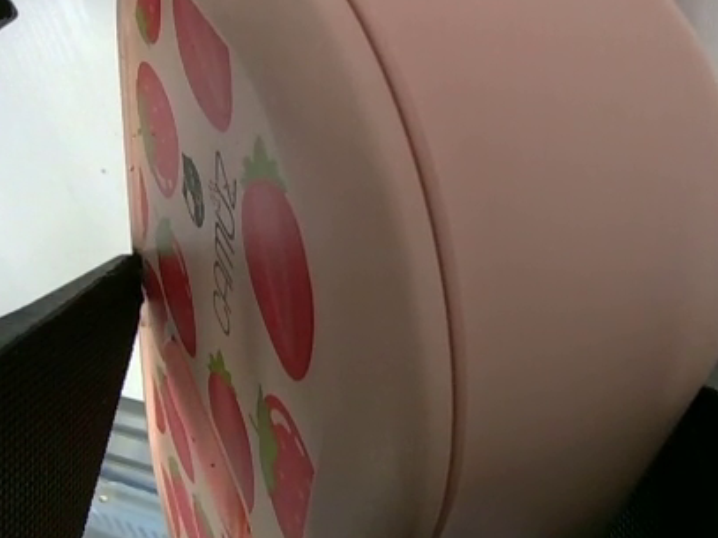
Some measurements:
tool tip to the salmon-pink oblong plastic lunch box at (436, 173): 3.5 in
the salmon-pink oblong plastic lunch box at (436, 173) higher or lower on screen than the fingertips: higher
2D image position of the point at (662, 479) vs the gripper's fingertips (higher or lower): lower
